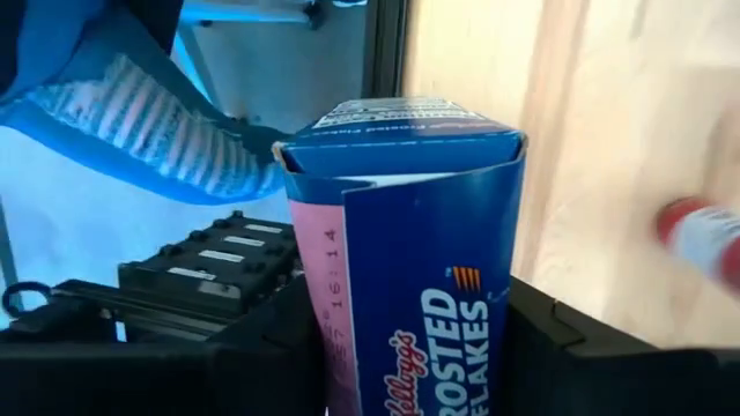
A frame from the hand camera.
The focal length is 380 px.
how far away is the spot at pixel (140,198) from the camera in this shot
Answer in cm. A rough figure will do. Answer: About 133 cm.
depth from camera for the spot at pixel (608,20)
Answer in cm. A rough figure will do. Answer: About 20 cm.
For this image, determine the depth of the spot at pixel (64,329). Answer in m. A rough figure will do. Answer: About 0.29 m.
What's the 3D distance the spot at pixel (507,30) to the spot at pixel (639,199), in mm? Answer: About 127 mm.
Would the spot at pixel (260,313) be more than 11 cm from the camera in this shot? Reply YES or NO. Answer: NO.
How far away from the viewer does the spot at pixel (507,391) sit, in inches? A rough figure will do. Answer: About 3 in.
